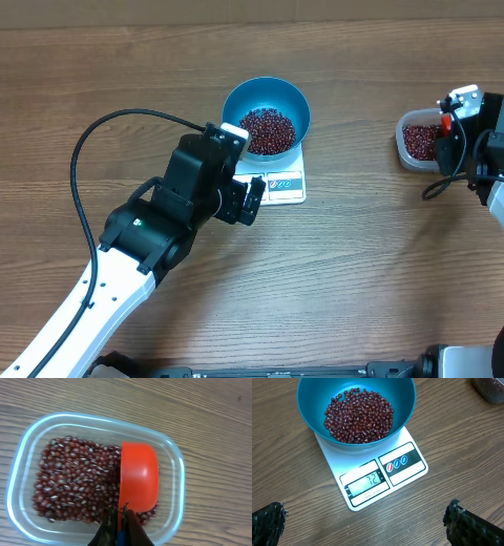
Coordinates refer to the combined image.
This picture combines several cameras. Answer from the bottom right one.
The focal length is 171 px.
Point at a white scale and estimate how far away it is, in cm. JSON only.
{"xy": [374, 475], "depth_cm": 28.6}
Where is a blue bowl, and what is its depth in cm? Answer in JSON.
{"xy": [356, 402], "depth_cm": 29.8}
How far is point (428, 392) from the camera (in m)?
0.37
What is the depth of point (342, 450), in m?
0.28
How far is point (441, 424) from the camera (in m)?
0.34
